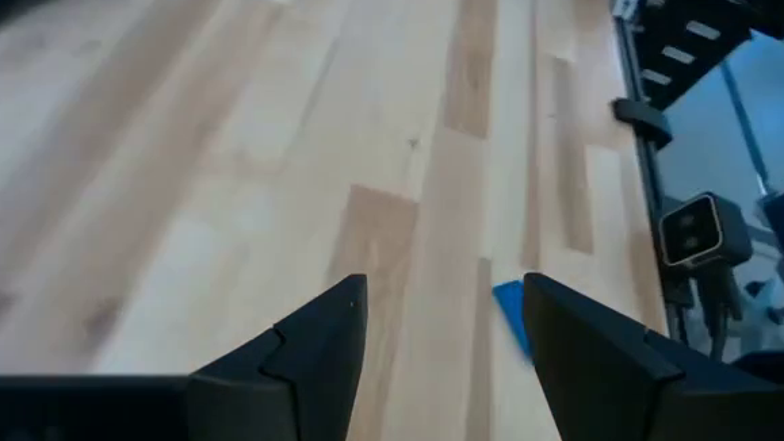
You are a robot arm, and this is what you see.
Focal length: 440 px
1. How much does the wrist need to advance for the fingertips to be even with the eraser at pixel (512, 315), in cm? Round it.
Roughly 14cm.
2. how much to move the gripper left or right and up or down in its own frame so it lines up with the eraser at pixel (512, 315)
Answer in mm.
Move the gripper 54mm to the right and 92mm down.
